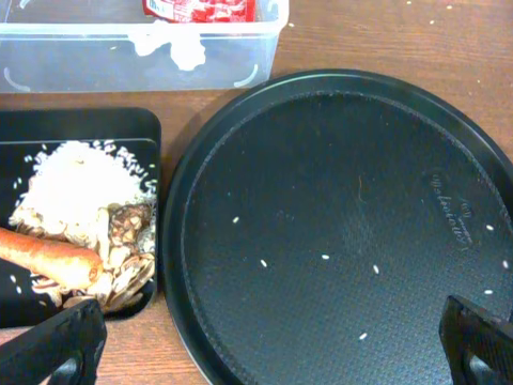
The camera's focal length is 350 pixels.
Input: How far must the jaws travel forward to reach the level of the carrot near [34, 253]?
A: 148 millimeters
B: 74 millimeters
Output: A
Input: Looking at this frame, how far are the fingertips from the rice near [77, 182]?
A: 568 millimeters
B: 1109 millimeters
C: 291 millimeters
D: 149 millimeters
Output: C
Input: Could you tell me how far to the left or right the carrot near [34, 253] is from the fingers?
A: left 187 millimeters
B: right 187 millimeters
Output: A
